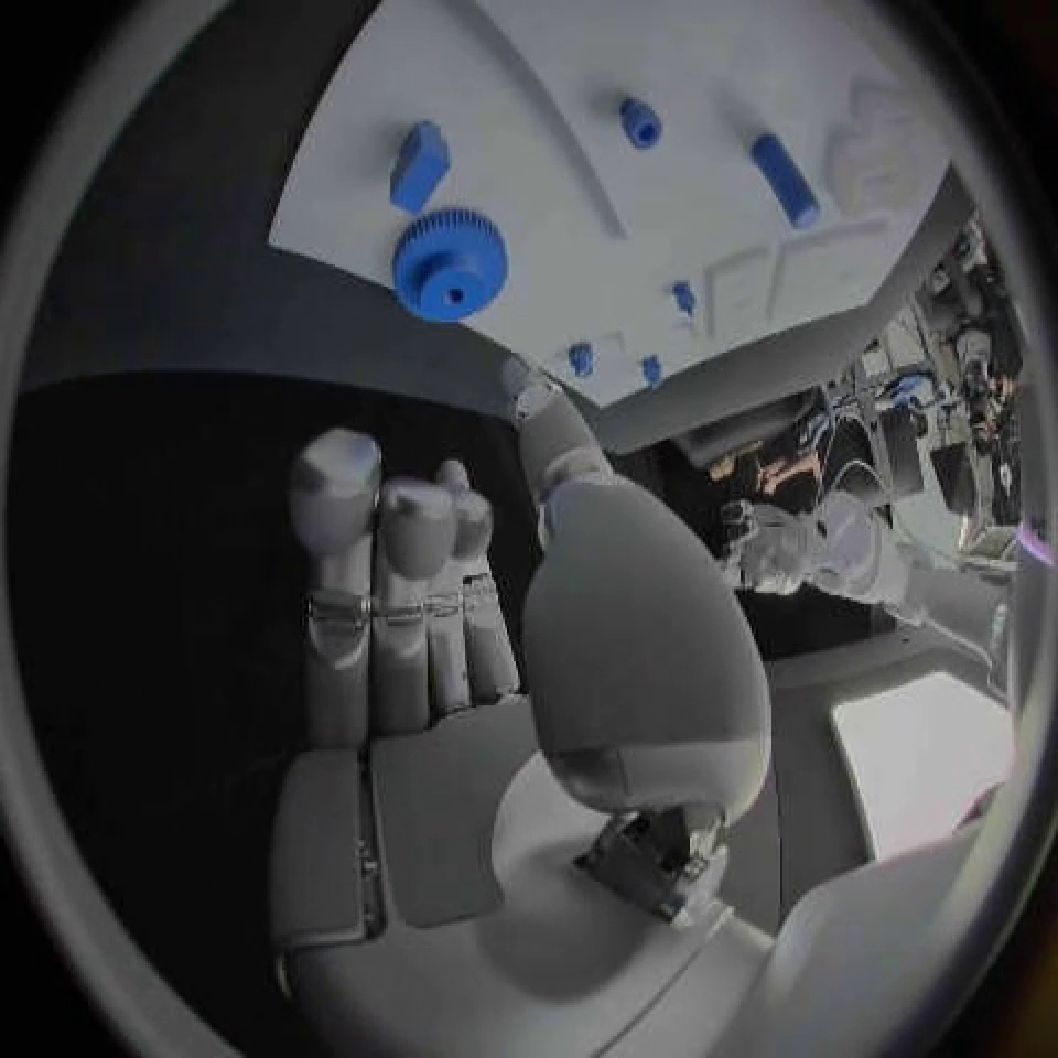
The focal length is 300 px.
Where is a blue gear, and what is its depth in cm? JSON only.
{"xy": [450, 265], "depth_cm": 11.6}
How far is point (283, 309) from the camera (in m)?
0.124
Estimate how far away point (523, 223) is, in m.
0.122
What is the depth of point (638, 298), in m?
0.194
